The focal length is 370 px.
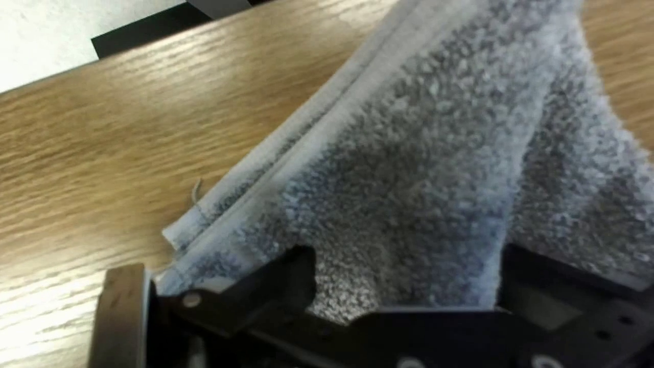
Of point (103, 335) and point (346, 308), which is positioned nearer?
point (103, 335)

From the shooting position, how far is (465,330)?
85mm

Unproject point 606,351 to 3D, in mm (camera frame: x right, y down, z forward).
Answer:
(55, 33, 73)

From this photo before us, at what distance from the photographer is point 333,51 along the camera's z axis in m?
0.130

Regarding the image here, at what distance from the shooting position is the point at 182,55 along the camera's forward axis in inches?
5.18

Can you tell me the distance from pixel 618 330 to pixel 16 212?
0.643 feet

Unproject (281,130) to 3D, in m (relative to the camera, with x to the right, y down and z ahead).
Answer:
(-0.015, -0.019, 0.128)

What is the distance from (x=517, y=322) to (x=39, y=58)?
3.192 feet

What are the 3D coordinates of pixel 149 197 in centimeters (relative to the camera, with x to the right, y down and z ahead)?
(-6.8, 0.5, 14.4)

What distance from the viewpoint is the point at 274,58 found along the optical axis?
131mm

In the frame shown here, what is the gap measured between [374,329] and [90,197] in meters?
0.122

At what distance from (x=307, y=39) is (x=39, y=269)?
14.0 cm

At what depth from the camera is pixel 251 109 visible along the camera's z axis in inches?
5.34

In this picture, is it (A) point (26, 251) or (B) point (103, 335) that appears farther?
(A) point (26, 251)

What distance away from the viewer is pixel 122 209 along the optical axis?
146 mm

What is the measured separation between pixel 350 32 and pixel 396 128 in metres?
0.038

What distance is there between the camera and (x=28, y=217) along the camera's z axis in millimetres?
147

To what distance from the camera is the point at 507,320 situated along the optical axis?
0.287 feet

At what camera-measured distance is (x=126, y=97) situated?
0.136 meters

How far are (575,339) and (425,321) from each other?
30 mm

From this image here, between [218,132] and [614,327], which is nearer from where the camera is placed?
[614,327]
